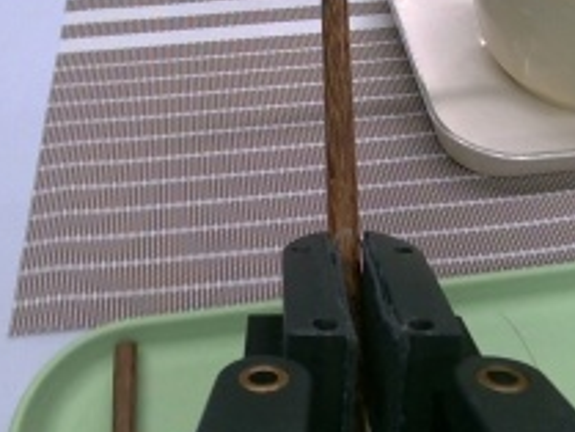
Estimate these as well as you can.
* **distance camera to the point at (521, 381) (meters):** 0.070
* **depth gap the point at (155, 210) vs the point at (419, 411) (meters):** 0.154
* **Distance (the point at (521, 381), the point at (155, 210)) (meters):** 0.178
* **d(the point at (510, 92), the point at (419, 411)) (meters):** 0.221
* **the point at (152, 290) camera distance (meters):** 0.206
